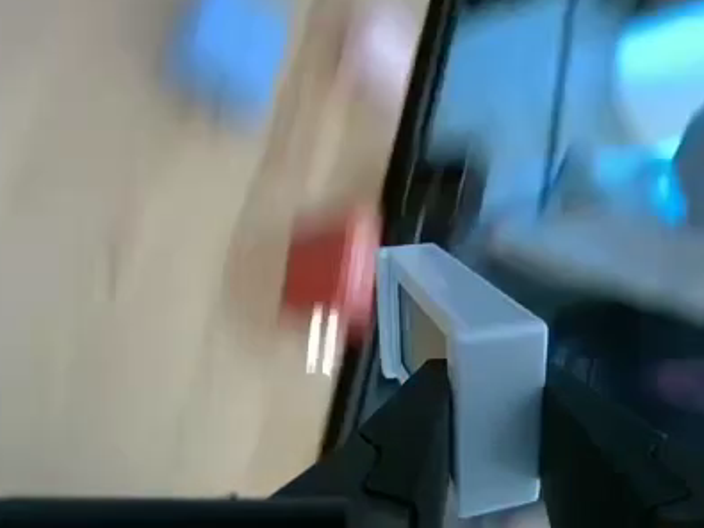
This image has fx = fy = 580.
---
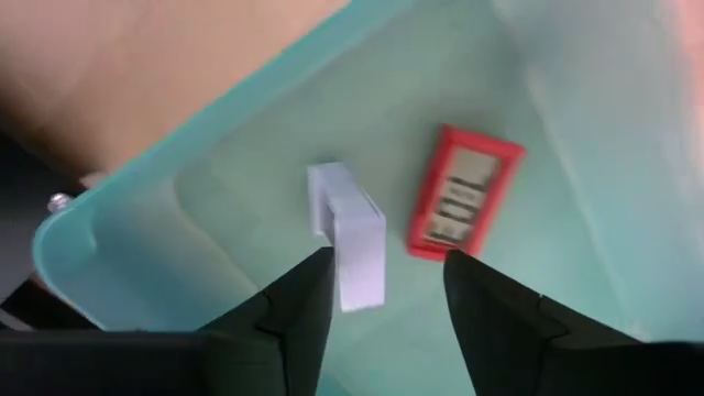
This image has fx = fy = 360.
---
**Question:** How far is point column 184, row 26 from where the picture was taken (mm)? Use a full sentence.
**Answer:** Point column 184, row 26 lies at roughly 142 mm from the camera.

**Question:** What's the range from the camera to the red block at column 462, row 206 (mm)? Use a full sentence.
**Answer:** From where the picture was taken, the red block at column 462, row 206 is about 166 mm away.

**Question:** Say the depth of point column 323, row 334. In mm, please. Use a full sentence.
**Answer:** The estimated depth of point column 323, row 334 from the camera is 89 mm.

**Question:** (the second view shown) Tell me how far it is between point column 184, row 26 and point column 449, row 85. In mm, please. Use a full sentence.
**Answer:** The estimated distance from point column 449, row 85 to point column 184, row 26 is 113 mm.

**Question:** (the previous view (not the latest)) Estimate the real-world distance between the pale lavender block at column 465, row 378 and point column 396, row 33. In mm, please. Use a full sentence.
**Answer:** The distance of the pale lavender block at column 465, row 378 from point column 396, row 33 is about 361 mm.

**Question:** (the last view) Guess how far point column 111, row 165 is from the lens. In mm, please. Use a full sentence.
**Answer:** From the lens, point column 111, row 165 is about 162 mm away.

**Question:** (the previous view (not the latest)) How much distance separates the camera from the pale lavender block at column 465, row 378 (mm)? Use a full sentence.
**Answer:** The z-distance from the camera to the pale lavender block at column 465, row 378 is 87 mm.

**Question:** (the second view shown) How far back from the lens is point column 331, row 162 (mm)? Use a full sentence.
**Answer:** From the lens, point column 331, row 162 is about 167 mm away.

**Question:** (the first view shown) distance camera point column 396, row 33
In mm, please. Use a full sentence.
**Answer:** In camera coordinates, point column 396, row 33 has a depth of 402 mm.

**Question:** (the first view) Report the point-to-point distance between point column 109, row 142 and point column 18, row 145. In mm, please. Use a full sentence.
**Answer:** Measured in 3D, the distance from point column 109, row 142 to point column 18, row 145 is 34 mm.

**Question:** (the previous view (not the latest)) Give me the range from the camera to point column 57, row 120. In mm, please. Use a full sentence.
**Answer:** From the lens, point column 57, row 120 is about 248 mm away.

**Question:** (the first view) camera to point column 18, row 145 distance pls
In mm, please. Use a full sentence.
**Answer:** The estimated depth of point column 18, row 145 from the camera is 238 mm.

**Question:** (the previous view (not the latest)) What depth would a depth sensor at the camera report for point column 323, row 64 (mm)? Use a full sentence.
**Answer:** The camera is separated from point column 323, row 64 by 353 mm.

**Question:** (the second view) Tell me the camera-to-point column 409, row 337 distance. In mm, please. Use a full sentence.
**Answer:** Point column 409, row 337 is at a depth of 212 mm.

